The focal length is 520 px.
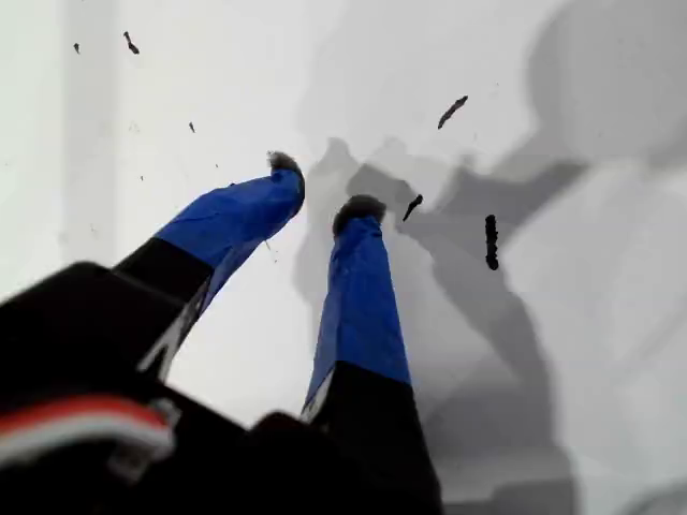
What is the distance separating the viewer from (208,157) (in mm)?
232

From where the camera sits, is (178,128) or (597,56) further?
(178,128)

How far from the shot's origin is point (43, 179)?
0.29 metres

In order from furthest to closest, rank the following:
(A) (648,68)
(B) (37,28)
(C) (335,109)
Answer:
(B) (37,28), (C) (335,109), (A) (648,68)

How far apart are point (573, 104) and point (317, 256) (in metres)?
0.11

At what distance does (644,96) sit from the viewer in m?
0.15

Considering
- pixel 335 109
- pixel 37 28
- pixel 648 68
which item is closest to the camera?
pixel 648 68

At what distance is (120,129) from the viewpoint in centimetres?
25.4

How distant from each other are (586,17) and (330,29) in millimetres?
84

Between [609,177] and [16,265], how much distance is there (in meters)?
0.33

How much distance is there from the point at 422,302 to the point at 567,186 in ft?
0.21

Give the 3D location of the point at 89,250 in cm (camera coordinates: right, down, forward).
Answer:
(-13.7, -0.4, 28.9)

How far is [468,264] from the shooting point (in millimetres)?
187

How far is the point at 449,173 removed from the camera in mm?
182

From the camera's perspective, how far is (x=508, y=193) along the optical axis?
0.17 metres

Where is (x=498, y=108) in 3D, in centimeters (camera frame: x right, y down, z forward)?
(5.0, -4.8, 16.9)

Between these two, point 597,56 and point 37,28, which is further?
point 37,28

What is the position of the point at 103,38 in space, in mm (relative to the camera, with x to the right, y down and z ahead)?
(-109, -101, 245)

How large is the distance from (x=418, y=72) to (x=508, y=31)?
30mm

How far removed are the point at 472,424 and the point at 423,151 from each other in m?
0.10

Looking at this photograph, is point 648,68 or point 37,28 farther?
point 37,28

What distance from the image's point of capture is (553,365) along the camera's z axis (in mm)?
181

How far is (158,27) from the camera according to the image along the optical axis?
228mm
